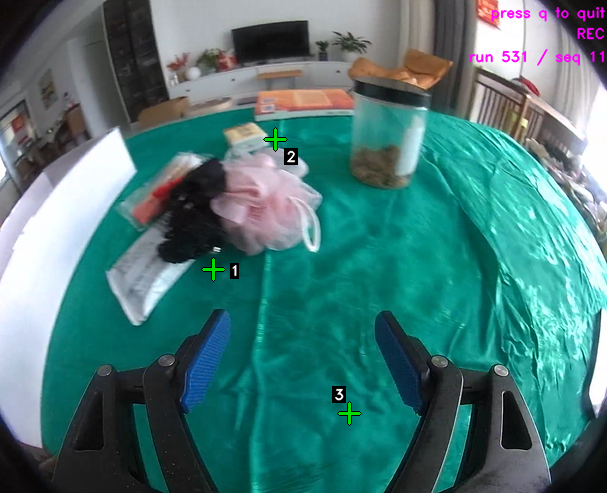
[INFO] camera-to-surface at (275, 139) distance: 34cm
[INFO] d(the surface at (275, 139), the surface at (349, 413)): 37cm
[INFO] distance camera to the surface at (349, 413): 12cm
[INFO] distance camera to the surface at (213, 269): 20cm
